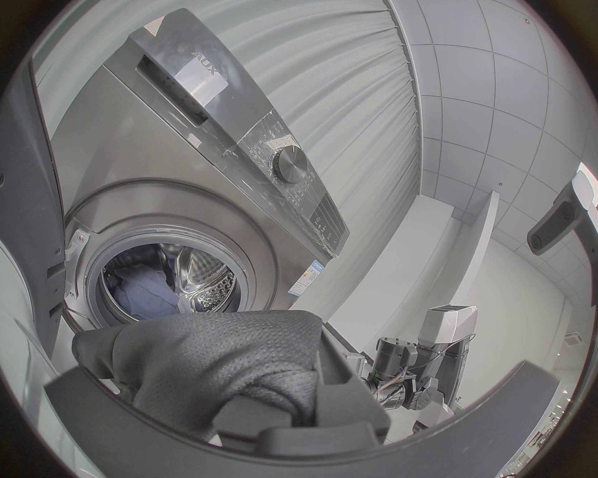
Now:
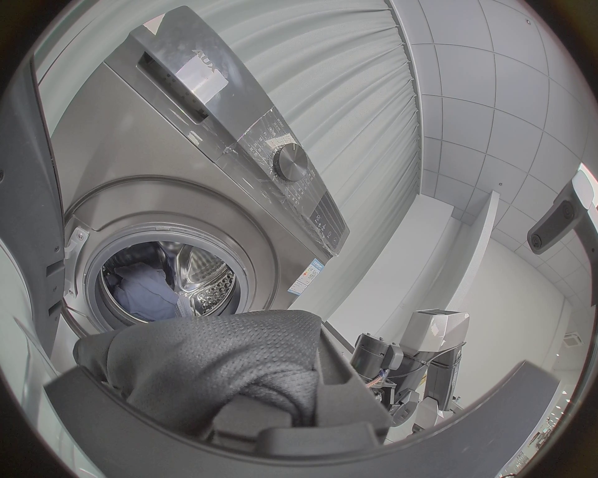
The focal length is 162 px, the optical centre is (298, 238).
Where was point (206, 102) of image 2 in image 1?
[205, 104]
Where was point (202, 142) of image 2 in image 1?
[201, 144]
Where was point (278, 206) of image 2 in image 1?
[278, 208]
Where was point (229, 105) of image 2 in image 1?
[228, 108]
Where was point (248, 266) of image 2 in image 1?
[248, 268]
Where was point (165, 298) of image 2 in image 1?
[165, 299]
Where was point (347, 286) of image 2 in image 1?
[348, 287]
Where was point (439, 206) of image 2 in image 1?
[439, 207]
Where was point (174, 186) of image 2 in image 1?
[174, 189]
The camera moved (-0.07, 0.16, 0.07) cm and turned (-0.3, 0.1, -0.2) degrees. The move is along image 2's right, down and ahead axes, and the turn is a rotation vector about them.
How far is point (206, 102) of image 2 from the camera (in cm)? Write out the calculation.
Match in image 1: (205, 104)
Lens distortion: too large to triangulate
Depth by eye: about 13.4 cm
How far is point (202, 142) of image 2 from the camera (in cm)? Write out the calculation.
Match in image 1: (201, 144)
Lens distortion: too large to triangulate
Depth by eye: about 16.2 cm
